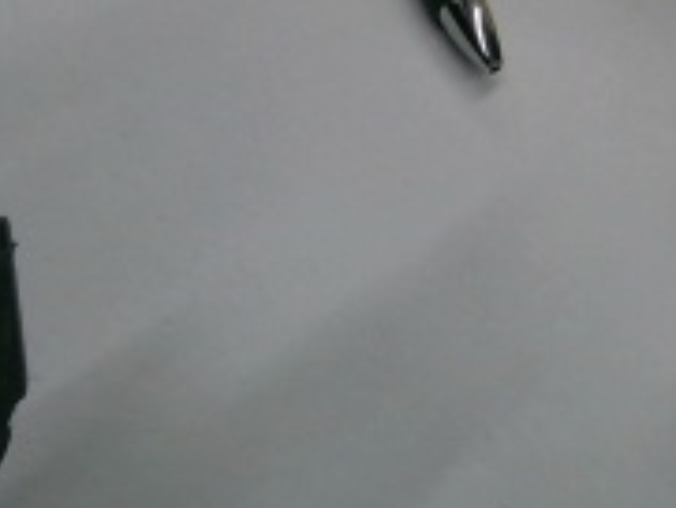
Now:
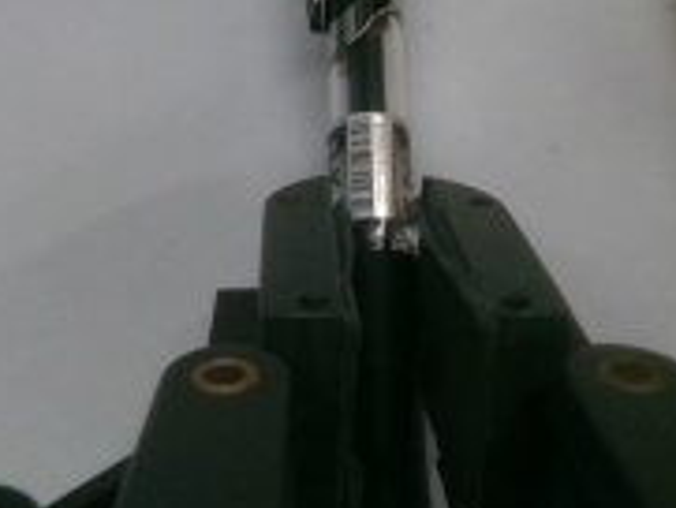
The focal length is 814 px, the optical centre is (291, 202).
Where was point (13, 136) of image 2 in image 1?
out of view
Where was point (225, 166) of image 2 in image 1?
out of view
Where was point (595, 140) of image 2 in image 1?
out of view
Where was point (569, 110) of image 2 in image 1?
out of view
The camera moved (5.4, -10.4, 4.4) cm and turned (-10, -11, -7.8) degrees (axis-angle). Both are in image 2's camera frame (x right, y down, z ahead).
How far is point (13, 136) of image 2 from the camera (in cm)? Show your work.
Same point in image 1: out of view, so can't triangulate
Depth ≈ 12.7 cm
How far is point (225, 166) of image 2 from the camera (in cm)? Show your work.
Same point in image 1: out of view, so can't triangulate
Depth ≈ 12.5 cm
